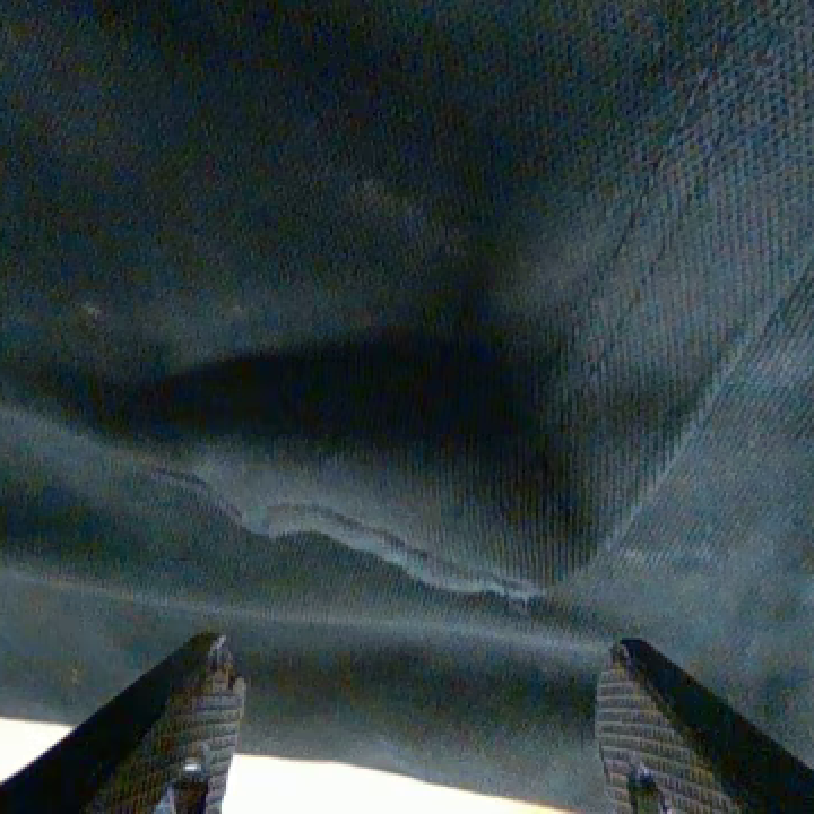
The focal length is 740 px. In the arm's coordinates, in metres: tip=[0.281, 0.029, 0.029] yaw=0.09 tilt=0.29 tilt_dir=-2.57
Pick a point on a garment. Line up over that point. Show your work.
Garment: at (439, 342)
Spot straight below the gripper: (452, 556)
Error right in the image ≈ -0.005 m
Error up in the image ≈ 0.032 m
Image right, in the arm's axes = (cos(yaw), sin(yaw)) = (cos(0.09), sin(0.09)) = (0.996, 0.090)
Image up, in the arm's axes = (-sin(yaw), cos(yaw)) = (-0.090, 0.996)
Move = error right * image right + error up * image up = -0.005 * (0.996, 0.090) + 0.032 * (-0.090, 0.996) = (-0.008, 0.031) m
Target = tip + move = (0.281, 0.029) + (-0.008, 0.031) = (0.273, 0.060) m
Length of the move = sqrt((-0.008)^2 + 0.031^2) = 0.032 m
Already lined up (within 0.02 m)? 0.032 >= 0.02, so no
